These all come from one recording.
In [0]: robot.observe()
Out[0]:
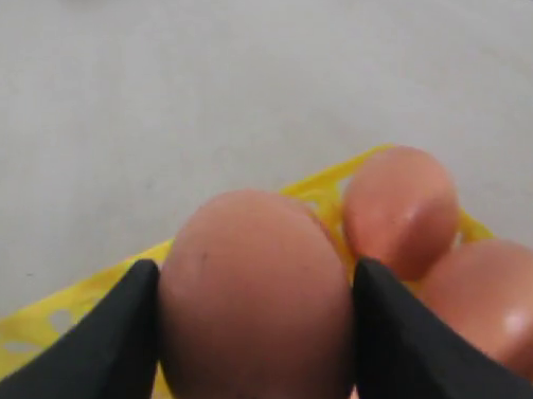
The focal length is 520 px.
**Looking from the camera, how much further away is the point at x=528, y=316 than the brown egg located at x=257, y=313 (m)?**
~0.048 m

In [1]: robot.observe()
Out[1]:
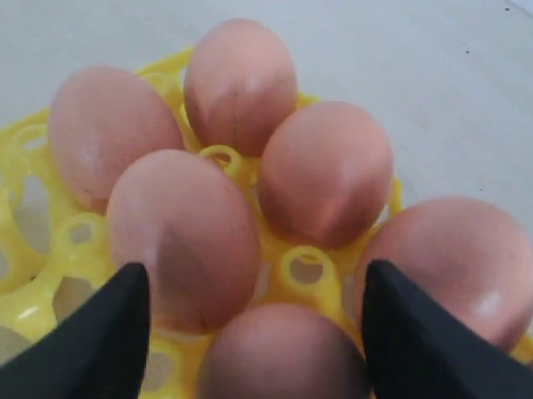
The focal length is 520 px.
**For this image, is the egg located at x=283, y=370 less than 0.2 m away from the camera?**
yep

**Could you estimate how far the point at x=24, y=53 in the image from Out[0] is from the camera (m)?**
~0.511 m

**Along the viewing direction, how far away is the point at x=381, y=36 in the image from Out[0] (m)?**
~0.382 m

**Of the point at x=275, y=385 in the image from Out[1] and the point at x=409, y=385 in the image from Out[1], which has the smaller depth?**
the point at x=409, y=385 in the image from Out[1]

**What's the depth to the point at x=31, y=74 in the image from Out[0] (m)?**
~0.474 m

